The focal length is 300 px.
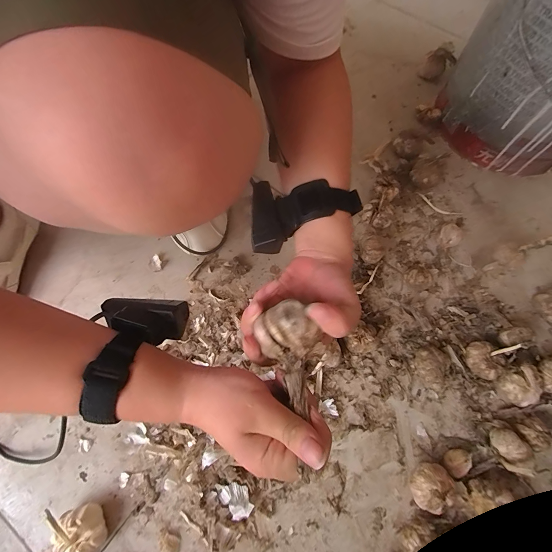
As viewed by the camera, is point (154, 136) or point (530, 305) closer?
point (154, 136)

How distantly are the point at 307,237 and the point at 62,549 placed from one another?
45.5 centimetres

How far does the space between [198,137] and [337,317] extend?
143 mm

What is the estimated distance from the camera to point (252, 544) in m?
0.37

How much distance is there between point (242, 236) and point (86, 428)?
36.0cm

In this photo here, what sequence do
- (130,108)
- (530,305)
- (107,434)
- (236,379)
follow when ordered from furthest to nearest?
(530,305)
(107,434)
(236,379)
(130,108)

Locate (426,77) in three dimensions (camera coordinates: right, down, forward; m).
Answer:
(0.322, -0.425, 0.637)

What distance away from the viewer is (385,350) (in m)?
0.44

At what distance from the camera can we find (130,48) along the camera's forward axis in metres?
0.12

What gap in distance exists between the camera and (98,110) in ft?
0.40

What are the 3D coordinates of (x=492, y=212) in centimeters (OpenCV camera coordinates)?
(38.3, -11.2, 52.4)

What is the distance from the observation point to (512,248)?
1.529 feet

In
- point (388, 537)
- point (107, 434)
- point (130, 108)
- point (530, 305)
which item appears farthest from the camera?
point (530, 305)

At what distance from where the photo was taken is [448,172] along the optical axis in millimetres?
552

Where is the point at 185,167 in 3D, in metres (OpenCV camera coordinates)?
(-0.046, -0.055, 0.151)

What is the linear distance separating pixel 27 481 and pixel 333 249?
0.49m

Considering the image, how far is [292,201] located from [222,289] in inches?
9.36

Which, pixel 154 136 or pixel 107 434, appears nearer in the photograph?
pixel 154 136

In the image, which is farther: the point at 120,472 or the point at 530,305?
the point at 530,305

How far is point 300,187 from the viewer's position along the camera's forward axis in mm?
282

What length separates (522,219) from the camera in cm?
52.4

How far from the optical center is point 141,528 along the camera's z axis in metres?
0.37

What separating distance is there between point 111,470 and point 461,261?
606 millimetres
